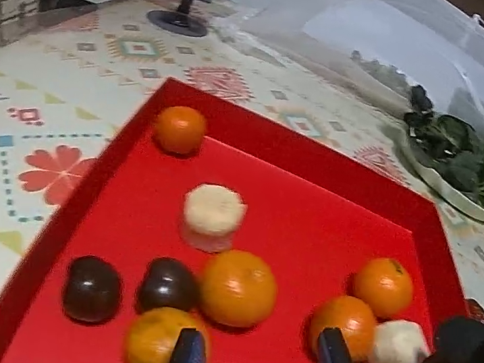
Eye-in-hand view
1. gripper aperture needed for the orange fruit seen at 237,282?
3.4 cm
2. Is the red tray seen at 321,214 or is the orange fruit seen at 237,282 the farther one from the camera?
The red tray
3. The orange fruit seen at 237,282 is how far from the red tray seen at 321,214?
13.3 cm
